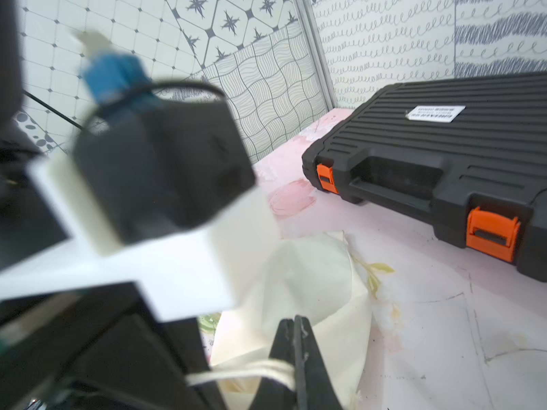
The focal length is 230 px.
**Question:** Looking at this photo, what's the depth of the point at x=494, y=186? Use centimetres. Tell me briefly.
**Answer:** The camera is separated from the point at x=494, y=186 by 19.5 centimetres.

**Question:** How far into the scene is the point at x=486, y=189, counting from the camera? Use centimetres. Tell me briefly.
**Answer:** The distance from the camera to the point at x=486, y=189 is 19.6 centimetres.

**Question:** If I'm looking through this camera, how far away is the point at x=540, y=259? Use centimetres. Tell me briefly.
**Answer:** The point at x=540, y=259 appears at a camera distance of 17.3 centimetres.

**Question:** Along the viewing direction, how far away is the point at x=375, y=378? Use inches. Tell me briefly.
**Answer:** The point at x=375, y=378 appears at a camera distance of 8.1 inches.

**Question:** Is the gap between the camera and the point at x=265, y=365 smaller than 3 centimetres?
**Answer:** No

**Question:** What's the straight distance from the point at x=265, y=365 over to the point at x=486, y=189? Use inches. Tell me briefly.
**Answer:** The estimated distance from the point at x=486, y=189 to the point at x=265, y=365 is 9.5 inches.

